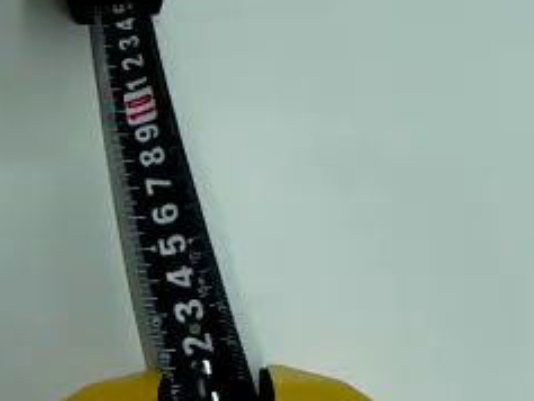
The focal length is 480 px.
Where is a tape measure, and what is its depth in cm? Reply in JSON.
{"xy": [179, 293], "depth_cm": 12.3}
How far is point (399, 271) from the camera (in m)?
0.145
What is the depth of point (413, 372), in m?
0.129
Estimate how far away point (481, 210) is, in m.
0.157
